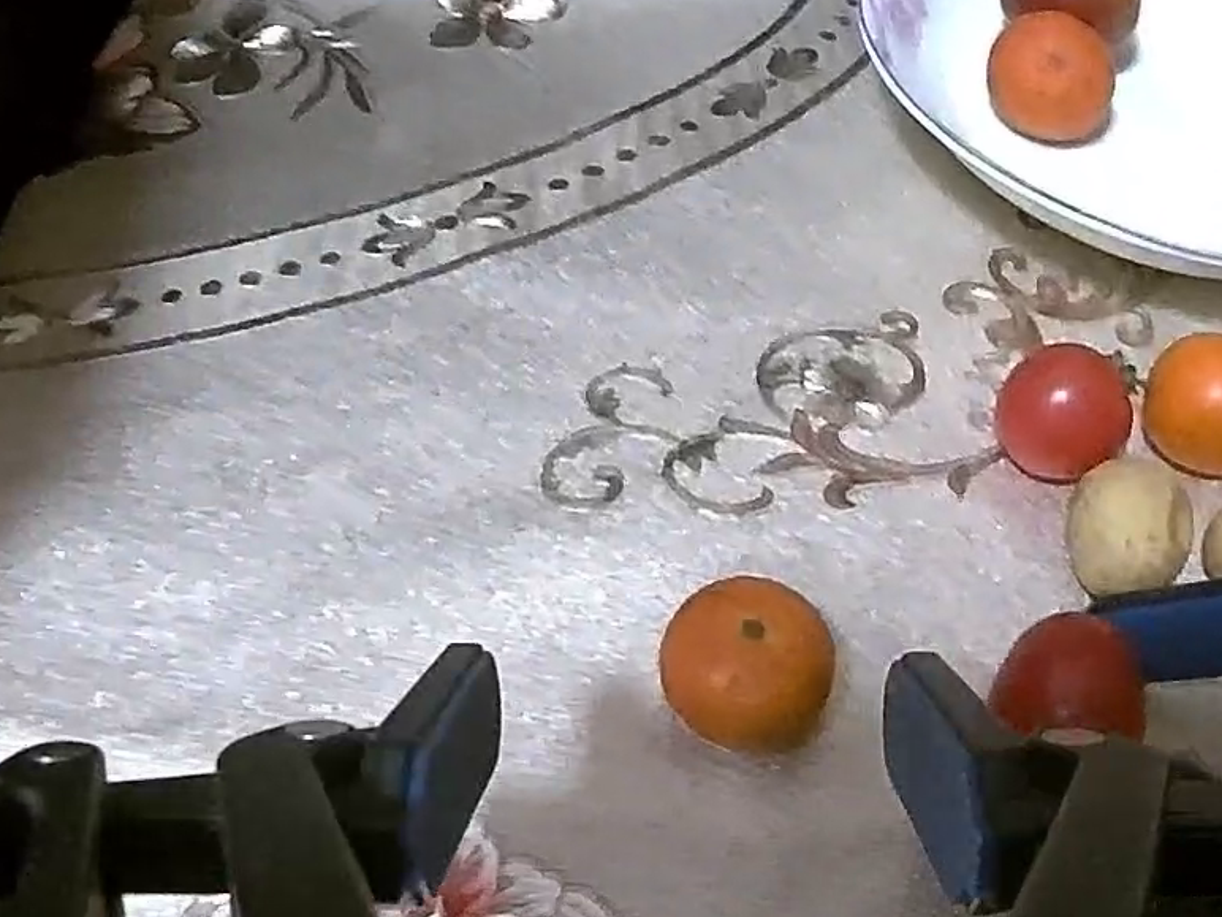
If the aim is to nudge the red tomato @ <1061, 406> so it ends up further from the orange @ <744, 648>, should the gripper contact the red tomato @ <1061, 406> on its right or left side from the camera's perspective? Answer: left
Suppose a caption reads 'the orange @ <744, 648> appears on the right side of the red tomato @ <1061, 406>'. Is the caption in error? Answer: yes
